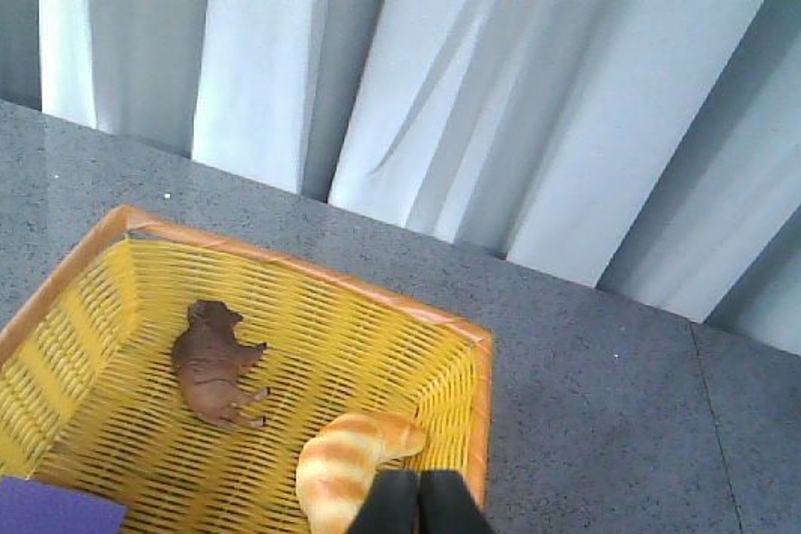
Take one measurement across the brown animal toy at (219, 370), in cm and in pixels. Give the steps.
Actual span ≈ 8.8 cm
Edge pixels: (216, 302), (223, 428)
Span in the image = √((223 - 216)² + (428 - 302)²) = 126 px
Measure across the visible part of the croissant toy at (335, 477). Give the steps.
Actual span ≈ 9.2 cm
Edge pixels: (303, 512), (394, 414)
Span in the image = √((394 - 303)² + (512 - 414)²) = 134 px
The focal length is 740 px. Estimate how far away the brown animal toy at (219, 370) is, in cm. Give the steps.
Depth = focal length × actual span / span in the image = 740 × 8.8 / 126 = 51.7 cm
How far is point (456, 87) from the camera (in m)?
0.60
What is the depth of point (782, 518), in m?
0.61
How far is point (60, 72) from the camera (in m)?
0.65
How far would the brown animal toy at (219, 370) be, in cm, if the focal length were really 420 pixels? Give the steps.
Depth = focal length × actual span / span in the image = 420 × 8.8 / 126 = 29.3 cm
